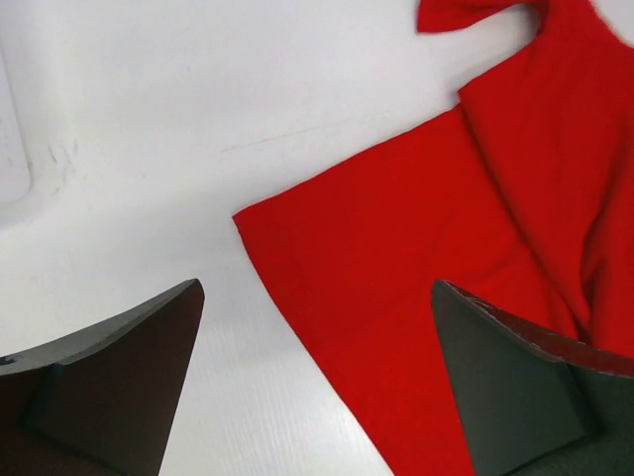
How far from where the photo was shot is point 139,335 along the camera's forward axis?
0.10m

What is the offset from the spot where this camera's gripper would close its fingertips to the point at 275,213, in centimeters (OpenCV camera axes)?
(-3.3, -4.2, 16.4)

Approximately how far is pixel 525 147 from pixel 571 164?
0.04 meters

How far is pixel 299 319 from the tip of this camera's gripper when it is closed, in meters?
0.17

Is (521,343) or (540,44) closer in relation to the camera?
(521,343)

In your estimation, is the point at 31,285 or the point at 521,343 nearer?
the point at 521,343

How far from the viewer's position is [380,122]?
12.41 inches

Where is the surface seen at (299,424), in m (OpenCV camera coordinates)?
(-0.016, 0.145, 0.312)

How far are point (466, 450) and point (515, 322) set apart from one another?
0.27 meters

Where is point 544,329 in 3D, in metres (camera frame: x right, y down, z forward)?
(0.055, 0.021, 0.094)

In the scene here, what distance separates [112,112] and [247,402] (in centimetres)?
26.2

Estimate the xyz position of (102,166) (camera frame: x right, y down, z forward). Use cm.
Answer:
(-17.9, -6.4, 31.8)

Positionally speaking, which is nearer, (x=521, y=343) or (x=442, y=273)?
(x=521, y=343)

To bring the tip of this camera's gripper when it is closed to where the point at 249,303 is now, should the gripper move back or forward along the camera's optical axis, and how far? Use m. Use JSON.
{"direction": "forward", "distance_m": 0.164}

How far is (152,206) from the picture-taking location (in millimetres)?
317

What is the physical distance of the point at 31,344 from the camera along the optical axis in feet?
1.04

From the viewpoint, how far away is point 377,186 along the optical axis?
31.4 cm

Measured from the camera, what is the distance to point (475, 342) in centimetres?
10.8

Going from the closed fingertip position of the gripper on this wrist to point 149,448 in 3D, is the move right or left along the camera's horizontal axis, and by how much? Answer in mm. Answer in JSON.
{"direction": "left", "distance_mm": 44}

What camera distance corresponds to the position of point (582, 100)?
31.3cm

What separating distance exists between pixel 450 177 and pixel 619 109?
0.483ft

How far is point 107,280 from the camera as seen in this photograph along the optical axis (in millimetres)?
316

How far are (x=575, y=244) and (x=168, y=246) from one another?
0.33m

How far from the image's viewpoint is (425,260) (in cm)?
31.3

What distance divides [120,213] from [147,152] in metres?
0.06
